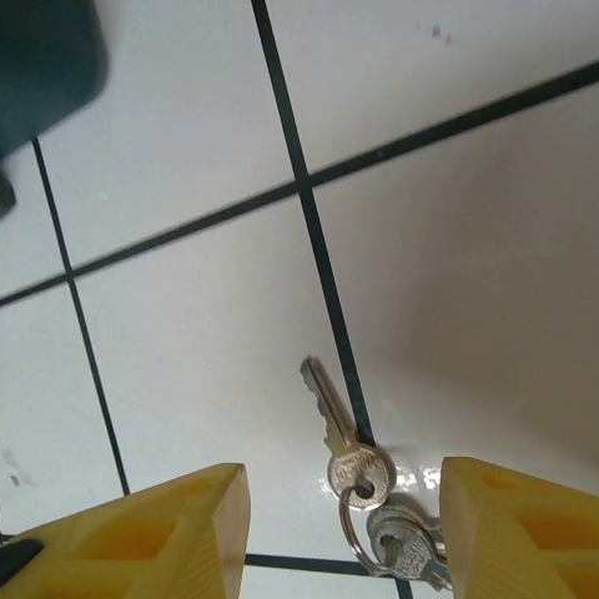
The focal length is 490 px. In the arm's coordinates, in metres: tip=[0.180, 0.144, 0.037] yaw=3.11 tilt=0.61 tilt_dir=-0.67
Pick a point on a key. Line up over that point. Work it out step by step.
Key: at (335, 431)
Going straight down, the gripper lands at: (401, 435)
Offset right in the picture ≈ -0.018 m
Offset up in the picture ≈ -0.003 m
Picture right, in the arm's axes = (cos(yaw), sin(yaw)) = (cos(3.11), sin(3.11)) = (-1.000, 0.032)
Picture up, in the arm's axes = (-sin(yaw), cos(yaw)) = (-0.032, -1.000)
Move = offset right × picture right + offset up × picture up = -0.018 × (-1.000, 0.032) + (-0.003) × (-0.032, -1.000) = (0.018, 0.002) m
New position = tip + move = (0.180, 0.144) + (0.018, 0.002) = (0.198, 0.146) m
Distance to move = √(0.018² + 0.002²) = 0.018 m
Lined up to begin with (within 0.02 m)? 0.018 < 0.02, so yes
